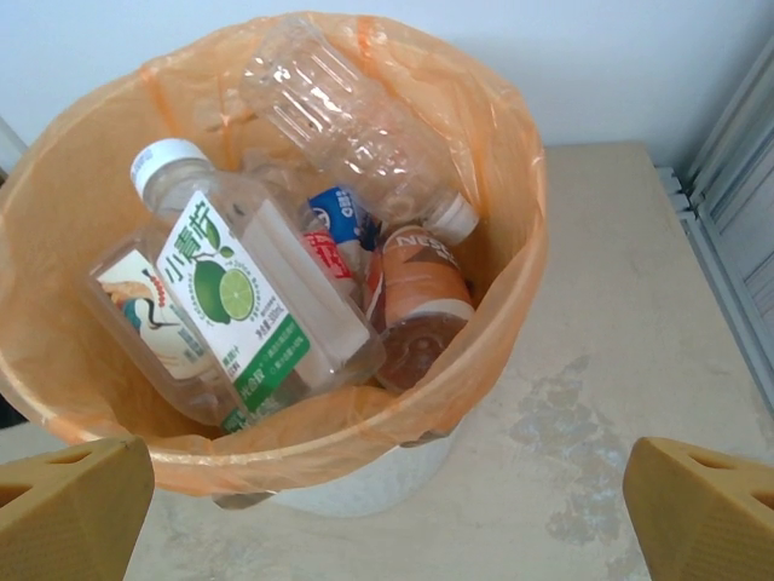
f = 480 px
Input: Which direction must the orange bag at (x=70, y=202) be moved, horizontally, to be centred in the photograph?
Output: right
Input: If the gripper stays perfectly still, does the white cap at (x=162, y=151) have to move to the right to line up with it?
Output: yes
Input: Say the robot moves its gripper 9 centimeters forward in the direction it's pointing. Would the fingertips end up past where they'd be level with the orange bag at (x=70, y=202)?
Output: no
